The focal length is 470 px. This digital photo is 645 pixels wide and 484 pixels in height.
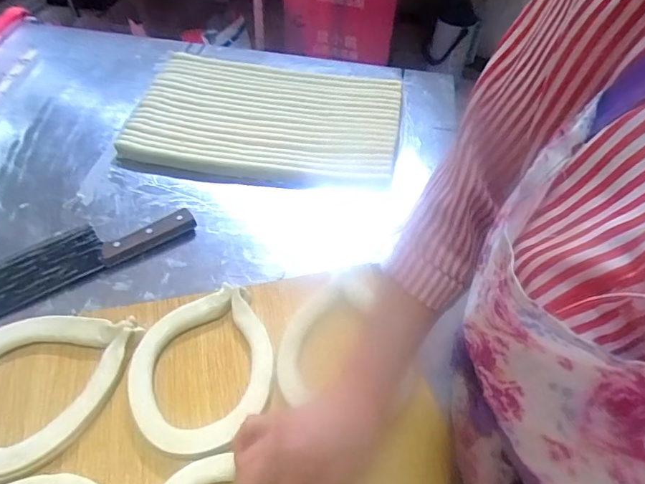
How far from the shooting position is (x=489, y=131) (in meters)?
0.328

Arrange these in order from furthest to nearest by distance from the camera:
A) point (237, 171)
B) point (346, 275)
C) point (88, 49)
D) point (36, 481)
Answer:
1. point (88, 49)
2. point (237, 171)
3. point (346, 275)
4. point (36, 481)

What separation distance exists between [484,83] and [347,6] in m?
1.818

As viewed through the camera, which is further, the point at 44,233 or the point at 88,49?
the point at 88,49

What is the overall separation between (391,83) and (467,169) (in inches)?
22.04

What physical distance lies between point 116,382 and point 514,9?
2.158 m

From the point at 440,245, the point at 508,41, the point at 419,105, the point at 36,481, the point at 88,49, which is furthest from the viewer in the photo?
the point at 88,49

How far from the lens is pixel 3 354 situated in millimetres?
489

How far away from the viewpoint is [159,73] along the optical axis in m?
0.852

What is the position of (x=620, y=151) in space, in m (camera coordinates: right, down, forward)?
(0.122, -0.037, 0.186)

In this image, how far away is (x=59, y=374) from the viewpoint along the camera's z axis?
0.486 m

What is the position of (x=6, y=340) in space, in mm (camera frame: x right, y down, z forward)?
(-325, 102, 492)

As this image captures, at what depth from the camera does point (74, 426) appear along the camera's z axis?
441 millimetres

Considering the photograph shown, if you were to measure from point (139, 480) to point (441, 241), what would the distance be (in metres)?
0.336

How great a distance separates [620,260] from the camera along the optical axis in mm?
176

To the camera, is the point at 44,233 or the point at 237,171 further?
the point at 237,171

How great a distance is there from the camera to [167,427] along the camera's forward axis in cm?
43.9

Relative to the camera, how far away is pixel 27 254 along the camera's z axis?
1.896ft

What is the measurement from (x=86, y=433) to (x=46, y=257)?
23.6cm

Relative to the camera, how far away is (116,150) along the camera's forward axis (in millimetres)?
711

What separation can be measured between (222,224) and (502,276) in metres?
0.496

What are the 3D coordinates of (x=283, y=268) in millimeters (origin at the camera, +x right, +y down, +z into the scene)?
(-48, 33, 583)

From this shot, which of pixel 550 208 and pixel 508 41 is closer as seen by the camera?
pixel 550 208
